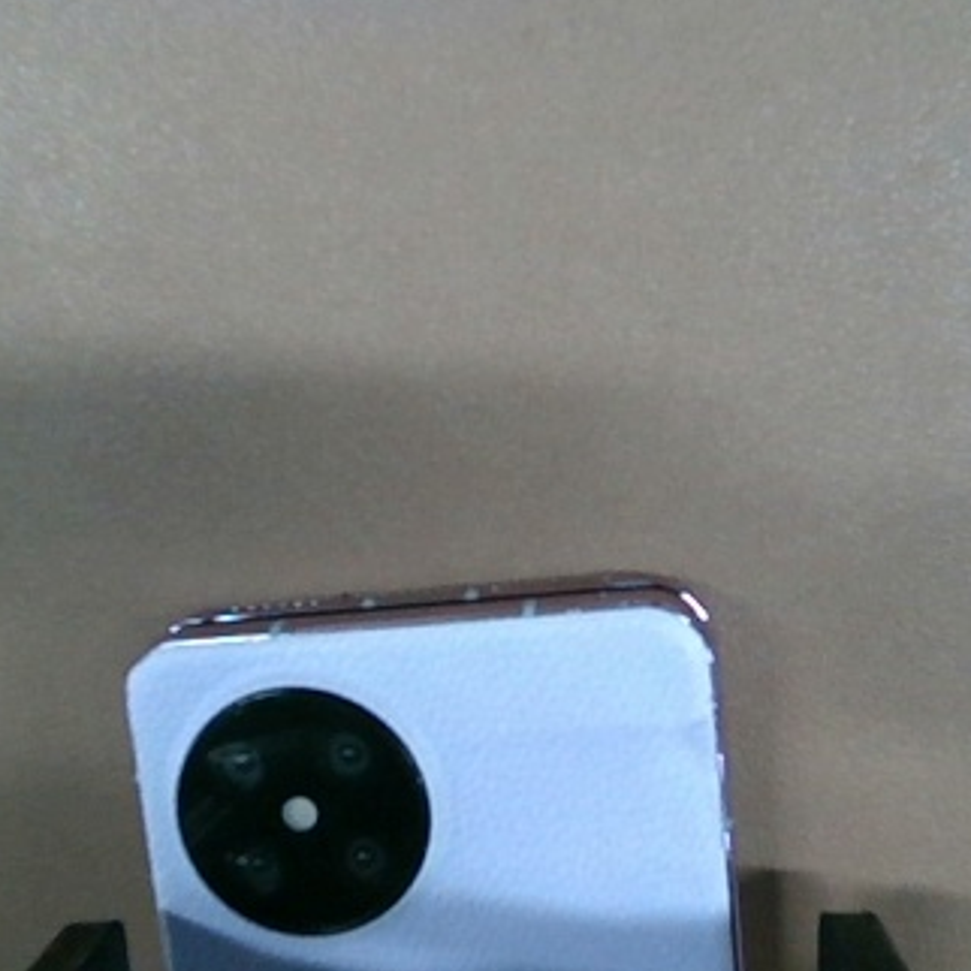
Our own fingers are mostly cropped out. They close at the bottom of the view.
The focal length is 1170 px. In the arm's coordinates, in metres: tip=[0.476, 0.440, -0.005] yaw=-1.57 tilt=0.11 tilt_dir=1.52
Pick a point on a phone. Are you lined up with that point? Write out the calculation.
Phone: pixel (441, 900)
Going straight down, the gripper lands at: (476, 939)
Gap right in the image ≈ 0.000 m
Gap up in the image ≈ 0.017 m
Image right, in the arm's axes = (cos(yaw), sin(yaw)) = (cos(-1.57), sin(-1.57)) = (0.001, -1.000)
Image up, in the arm's axes = (-sin(yaw), cos(yaw)) = (1.000, 0.001)
Move = gap right * image right + gap up * image up = 0.000 * (0.001, -1.000) + 0.017 * (1.000, 0.001) = (0.017, 0.000) m
Target = tip + move = (0.476, 0.440) + (0.017, 0.000) = (0.493, 0.440) m
Distance to move = sqrt(0.017^2 + 0.000^2) = 0.017 m
Lined up (within 0.02 m)? 0.017 < 0.02, so yes
